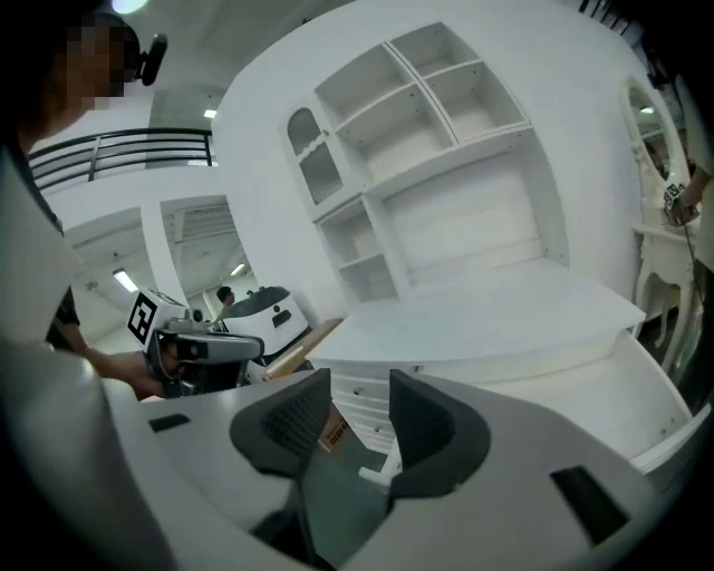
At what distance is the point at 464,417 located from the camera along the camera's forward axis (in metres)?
0.047

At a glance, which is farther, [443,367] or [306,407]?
[443,367]

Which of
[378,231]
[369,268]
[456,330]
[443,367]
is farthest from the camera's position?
[369,268]

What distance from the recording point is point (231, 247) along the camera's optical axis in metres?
3.513

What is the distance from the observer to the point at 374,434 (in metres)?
0.601

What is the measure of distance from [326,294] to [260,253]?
2.884ft

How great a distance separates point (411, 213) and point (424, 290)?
395 mm

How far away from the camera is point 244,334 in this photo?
3.019 feet

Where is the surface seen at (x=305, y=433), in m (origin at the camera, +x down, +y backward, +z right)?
(0.079, -0.070, -0.029)

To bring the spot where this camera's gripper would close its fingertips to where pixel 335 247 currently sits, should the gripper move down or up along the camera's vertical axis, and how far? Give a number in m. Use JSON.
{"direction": "up", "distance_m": 0.253}

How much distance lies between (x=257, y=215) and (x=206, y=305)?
5090mm

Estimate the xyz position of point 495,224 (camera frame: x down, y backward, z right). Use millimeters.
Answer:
(-280, -626, 632)

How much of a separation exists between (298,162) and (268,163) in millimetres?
706

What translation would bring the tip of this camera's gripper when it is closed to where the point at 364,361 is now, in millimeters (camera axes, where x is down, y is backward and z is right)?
(167, -350, 22)

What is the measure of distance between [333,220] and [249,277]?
213.03 inches

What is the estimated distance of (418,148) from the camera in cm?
65.6

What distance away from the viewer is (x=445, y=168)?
2.002 feet

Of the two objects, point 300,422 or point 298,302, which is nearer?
point 300,422

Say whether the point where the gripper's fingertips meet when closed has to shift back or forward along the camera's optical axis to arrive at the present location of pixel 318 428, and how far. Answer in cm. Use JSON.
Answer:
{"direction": "back", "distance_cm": 2.6}

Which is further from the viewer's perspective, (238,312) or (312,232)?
(312,232)

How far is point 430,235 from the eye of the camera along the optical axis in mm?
793

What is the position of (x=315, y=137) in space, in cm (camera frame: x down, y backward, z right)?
(-68.8, -62.2, -20.5)

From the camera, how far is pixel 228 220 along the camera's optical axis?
225.3cm

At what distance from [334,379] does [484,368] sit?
0.486 meters

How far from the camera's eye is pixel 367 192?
64.5 cm

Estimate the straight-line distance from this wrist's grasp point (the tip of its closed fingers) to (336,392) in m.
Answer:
0.618

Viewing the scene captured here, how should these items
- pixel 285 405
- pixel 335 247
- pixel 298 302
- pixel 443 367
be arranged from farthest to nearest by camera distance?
pixel 298 302 > pixel 335 247 > pixel 443 367 > pixel 285 405
